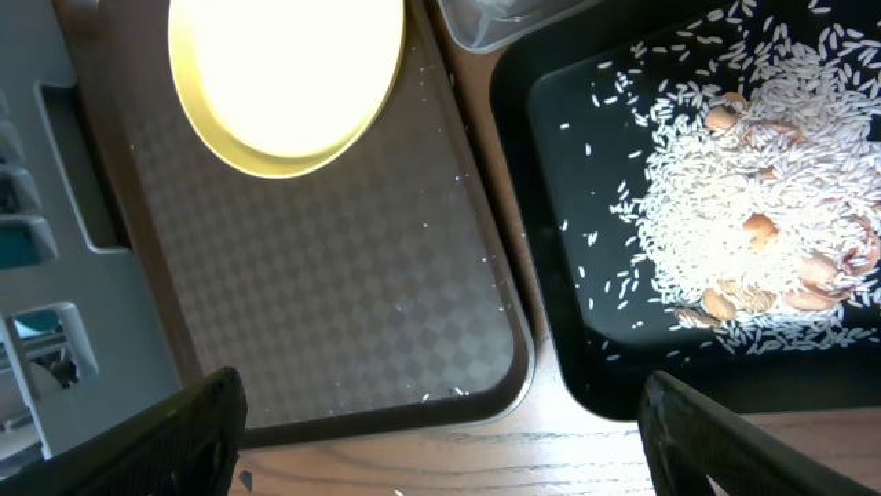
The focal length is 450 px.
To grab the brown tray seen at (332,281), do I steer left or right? The answer is left.
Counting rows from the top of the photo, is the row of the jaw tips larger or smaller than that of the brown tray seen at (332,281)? The row number is larger for the jaw tips.
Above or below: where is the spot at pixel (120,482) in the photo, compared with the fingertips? The spot at pixel (120,482) appears below the fingertips in the photo.
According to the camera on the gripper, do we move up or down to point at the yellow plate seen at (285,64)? Up, as the camera sees it.
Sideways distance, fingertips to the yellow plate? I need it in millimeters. Should be 103 millimetres left.
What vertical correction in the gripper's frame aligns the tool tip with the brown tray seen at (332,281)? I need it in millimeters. It's 80 millimetres down.
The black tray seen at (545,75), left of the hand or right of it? Right.
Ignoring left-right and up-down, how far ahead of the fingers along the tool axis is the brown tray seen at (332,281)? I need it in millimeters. I'd say 200 millimetres.
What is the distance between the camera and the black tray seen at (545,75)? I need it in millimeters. Approximately 237 millimetres.
